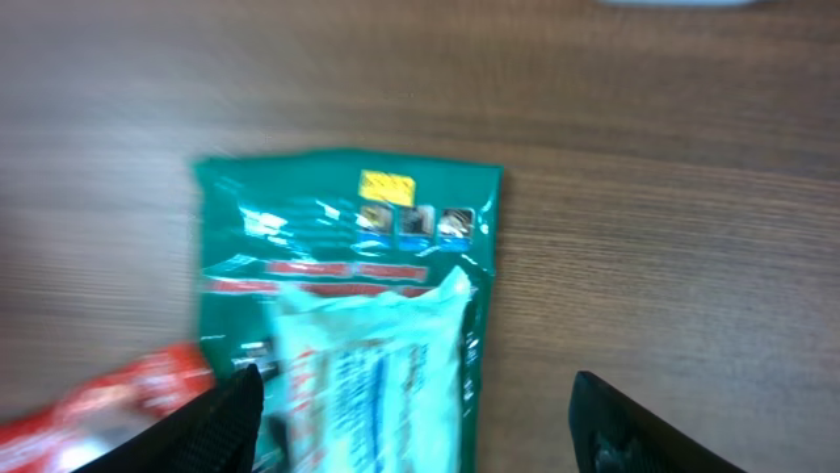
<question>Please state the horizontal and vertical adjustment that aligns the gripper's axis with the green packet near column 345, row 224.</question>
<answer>left 3.0 centimeters, up 0.0 centimeters</answer>
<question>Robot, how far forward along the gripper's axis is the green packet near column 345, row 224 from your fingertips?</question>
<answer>about 9.5 centimeters</answer>
